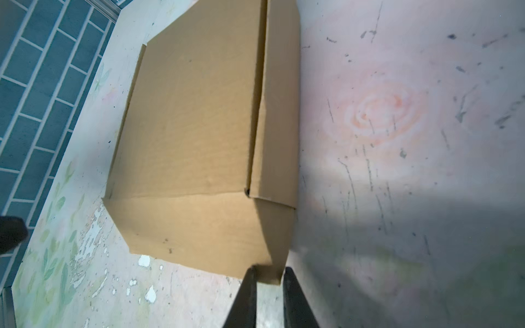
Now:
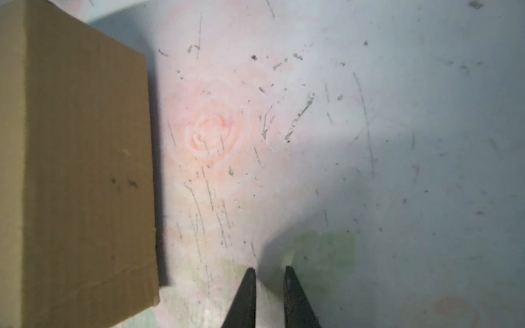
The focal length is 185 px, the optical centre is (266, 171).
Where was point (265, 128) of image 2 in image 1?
[462, 110]
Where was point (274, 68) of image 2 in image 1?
[484, 46]
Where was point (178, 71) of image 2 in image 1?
[346, 55]
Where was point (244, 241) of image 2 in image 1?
[414, 232]
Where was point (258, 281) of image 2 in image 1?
[431, 285]
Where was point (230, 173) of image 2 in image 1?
[402, 155]
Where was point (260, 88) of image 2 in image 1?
[458, 68]
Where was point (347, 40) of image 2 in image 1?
out of view
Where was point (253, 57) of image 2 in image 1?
[451, 36]
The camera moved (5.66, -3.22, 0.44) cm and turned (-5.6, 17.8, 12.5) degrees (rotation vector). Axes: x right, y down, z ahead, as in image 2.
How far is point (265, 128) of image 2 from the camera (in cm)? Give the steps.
Match in image 1: (462, 110)
Lens distortion: small
With the camera's turn undone = (462, 110) rotated by (5.6, -17.8, -12.5) degrees = (358, 76)
Disparity in x = 358 - 265 = 93 px
Pixels from centre = 358 - 266 = 92 px
Depth = (focal length * move right - pixels from centre * move ahead) / disparity = (185 * 5.66 - 92 * 0.44) / 93 = (1047.1 - 40.48) / 93 = 1006.62 / 93 = 10.8 cm
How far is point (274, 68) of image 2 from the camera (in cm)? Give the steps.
Match in image 1: (484, 46)
Lens distortion: small, but non-square pixels can throw off triangulation
Depth by eye ≈ 10.9 cm
